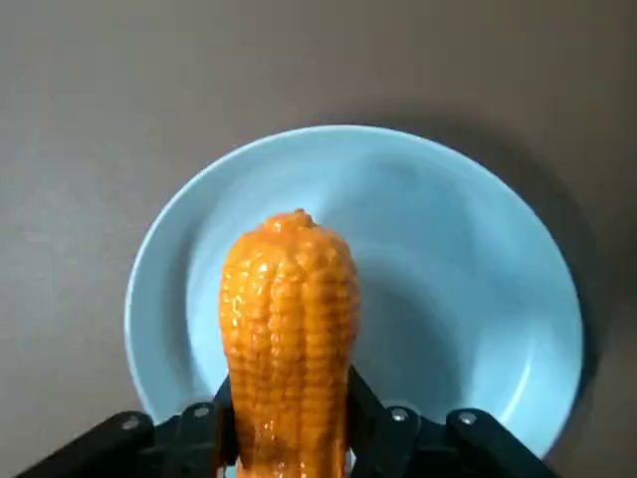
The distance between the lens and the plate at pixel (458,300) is 16.2 cm.
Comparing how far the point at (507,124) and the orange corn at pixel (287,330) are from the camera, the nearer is the orange corn at pixel (287,330).
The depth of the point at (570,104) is 14.0 cm.
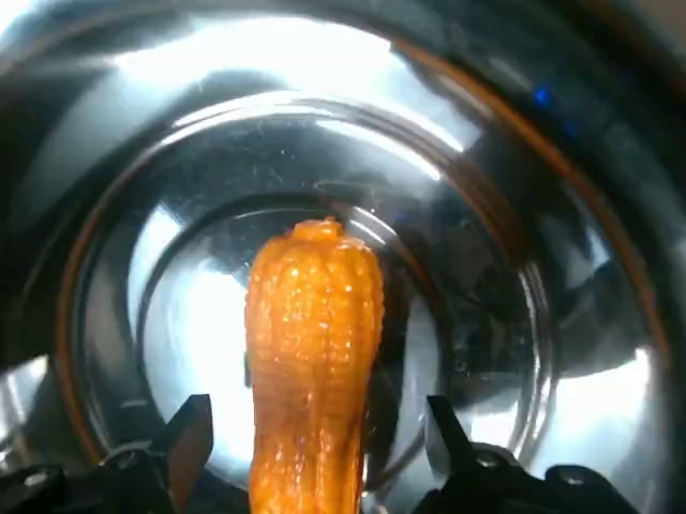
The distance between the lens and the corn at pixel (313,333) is 12.1 cm.
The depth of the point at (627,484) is 13.7 cm.
